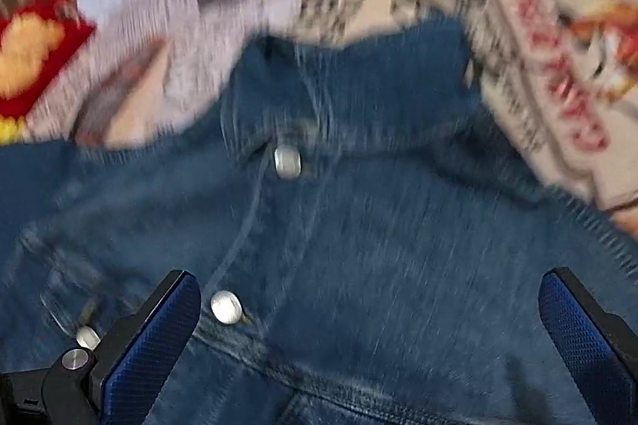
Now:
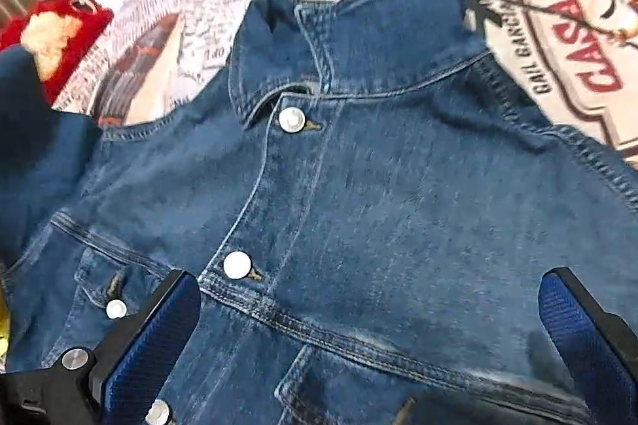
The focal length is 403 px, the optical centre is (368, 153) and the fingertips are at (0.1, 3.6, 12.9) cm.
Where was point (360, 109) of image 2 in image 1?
[358, 157]
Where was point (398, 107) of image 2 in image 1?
[396, 157]
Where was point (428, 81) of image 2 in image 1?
[430, 136]
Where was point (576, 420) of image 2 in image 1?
out of view
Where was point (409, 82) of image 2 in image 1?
[409, 135]
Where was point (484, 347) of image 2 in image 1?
[480, 395]
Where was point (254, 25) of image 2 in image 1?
[252, 60]
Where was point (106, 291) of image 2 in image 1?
[77, 317]
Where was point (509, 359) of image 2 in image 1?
[504, 407]
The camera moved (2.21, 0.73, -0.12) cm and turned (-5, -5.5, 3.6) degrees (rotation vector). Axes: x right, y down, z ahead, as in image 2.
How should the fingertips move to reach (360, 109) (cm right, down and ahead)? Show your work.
Match in image 1: (358, 157)
Lens distortion: small
Without the rotation = (358, 157) rotated by (5, 5.5, -3.6) degrees = (396, 121)
Parallax in x = 396 - 360 = 36 px
Pixels from centre = 396 - 368 = 28 px
Depth = (focal length × move right - pixels from centre × move ahead) / parallax = (403 × 2.21 - 28 × (-0.12)) / 36 = (890.63 - (-3.36)) / 36 = 893.99 / 36 = 24.8 cm
Right of the camera = (x - centre x) × depth / focal length = (360 - 368) × 24.8 / 403 = -0.5 cm
Down from the camera = (y - centre y) × depth / focal length = (109 - 153) × 24.8 / 403 = -2.7 cm
From the fingertips = (right, down, depth) - fingertips = (-0.5, -2.7, 24.8) - (0.1, 3.6, 12.9) = (-0.6, -6.3, 11.9) cm
Between the fingers? no
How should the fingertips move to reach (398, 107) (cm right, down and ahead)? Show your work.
Match in image 1: (396, 157)
Lens distortion: small
Without the rotation = (396, 157) rotated by (5, 5.5, -3.6) degrees = (434, 119)
Parallax in x = 434 - 398 = 36 px
Pixels from centre = 434 - 368 = 66 px
Depth = (focal length × move right - pixels from centre × move ahead) / parallax = (403 × 2.21 - 66 × (-0.12)) / 36 = (890.63 - (-7.92)) / 36 = 898.55 / 36 = 25.0 cm
Right of the camera = (x - centre x) × depth / focal length = (398 - 368) × 25.0 / 403 = 1.9 cm
Down from the camera = (y - centre y) × depth / focal length = (107 - 153) × 25.0 / 403 = -2.9 cm
From the fingertips = (right, down, depth) - fingertips = (1.9, -2.9, 25.0) - (0.1, 3.6, 12.9) = (1.8, -6.5, 12.1) cm
Between the fingers? no
